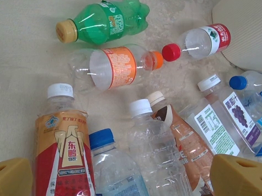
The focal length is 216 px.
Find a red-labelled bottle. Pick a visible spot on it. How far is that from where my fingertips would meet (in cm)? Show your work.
Where the fingertips would meet: pixel (118, 165), depth ~ 9.4 cm
Red-labelled bottle: pixel (63, 162), depth ~ 20.5 cm
Forward = object depth - fingertip depth = 20.5 - 9.4 = 11.1 cm
Right of the fingertips ~ -5.2 cm
Down from the fingertips ~ 3.8 cm
Straight-line distance = sqrt(forward**2 + right**2 + down**2) = sqrt(11.1**2 + (-5.2)**2 + 3.8**2) = 12.8 cm
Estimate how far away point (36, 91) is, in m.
0.28
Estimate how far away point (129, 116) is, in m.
0.33
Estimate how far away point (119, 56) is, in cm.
28.7
